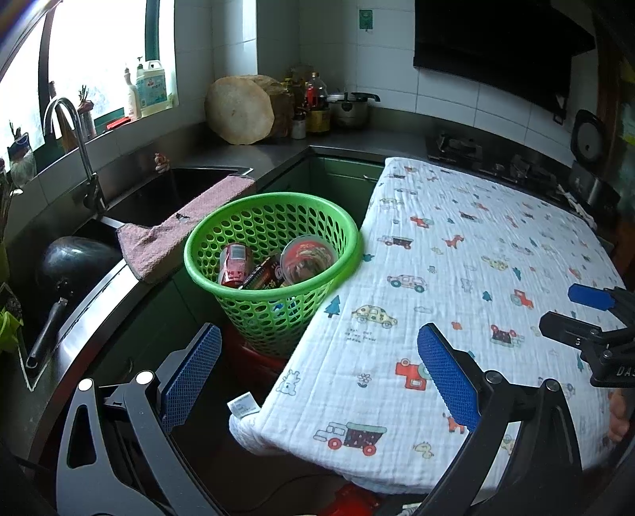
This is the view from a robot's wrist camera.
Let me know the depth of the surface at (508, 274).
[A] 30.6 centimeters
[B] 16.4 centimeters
A

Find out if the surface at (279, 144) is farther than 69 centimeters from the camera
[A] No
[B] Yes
B

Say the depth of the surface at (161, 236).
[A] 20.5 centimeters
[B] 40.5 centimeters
B

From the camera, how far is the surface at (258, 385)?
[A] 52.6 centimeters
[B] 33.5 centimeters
A

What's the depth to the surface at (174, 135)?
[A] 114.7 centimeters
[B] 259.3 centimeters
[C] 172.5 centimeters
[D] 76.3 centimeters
D

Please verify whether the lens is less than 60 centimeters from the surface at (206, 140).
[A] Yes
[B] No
B

